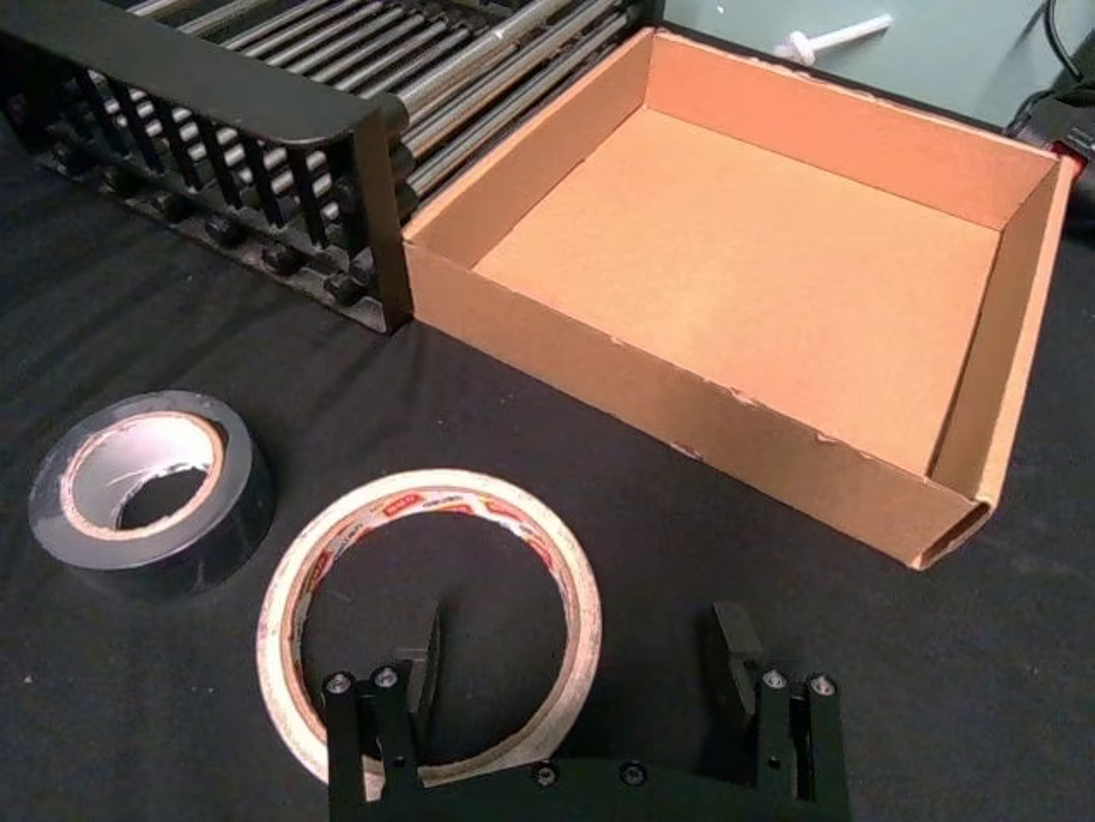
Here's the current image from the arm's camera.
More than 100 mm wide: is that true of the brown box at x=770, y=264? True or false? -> True.
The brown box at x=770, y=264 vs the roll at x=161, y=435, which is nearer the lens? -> The roll.
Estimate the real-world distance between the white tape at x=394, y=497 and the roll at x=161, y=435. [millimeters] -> 74 mm.
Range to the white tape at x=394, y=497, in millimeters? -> 207 mm.
